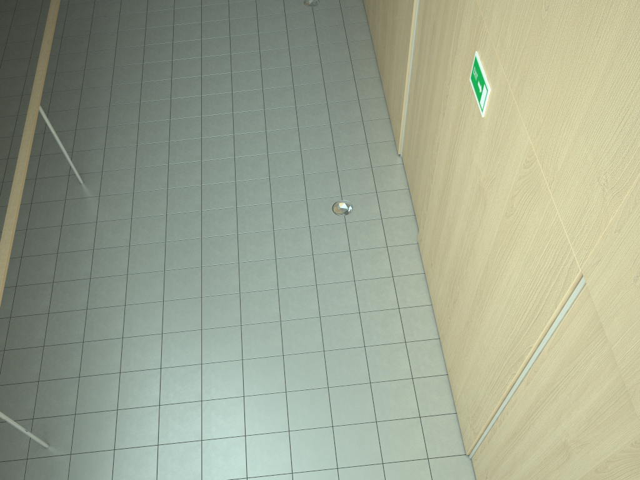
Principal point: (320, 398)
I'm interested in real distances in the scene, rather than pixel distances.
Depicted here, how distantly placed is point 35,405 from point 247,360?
166cm

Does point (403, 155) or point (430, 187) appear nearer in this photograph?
point (430, 187)

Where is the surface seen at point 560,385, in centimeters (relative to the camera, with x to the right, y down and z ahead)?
(102, -5, 224)

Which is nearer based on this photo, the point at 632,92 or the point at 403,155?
the point at 632,92

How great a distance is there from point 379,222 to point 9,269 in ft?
10.8

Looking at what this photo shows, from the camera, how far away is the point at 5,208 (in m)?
5.00

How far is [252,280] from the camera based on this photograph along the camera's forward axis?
4510mm

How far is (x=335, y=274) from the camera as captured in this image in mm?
4494

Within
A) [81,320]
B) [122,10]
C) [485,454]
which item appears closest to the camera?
[485,454]

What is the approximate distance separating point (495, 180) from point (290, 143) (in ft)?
10.3

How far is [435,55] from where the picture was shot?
3.57 m

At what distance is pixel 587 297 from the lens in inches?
76.7

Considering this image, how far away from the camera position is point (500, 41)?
7.89 feet

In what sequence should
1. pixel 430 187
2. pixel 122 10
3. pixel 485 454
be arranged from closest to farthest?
1. pixel 485 454
2. pixel 430 187
3. pixel 122 10

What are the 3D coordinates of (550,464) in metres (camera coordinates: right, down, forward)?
(1.05, 0.30, 2.42)

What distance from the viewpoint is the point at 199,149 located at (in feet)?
17.1

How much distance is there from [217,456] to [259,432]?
349 mm

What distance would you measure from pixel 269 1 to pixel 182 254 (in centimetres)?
380

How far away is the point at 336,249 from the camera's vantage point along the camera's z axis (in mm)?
4611

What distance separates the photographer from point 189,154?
520cm

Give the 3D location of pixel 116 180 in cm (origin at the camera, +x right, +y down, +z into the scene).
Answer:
(-195, -210, 509)

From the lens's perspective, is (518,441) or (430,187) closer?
(518,441)

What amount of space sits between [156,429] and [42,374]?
110 cm
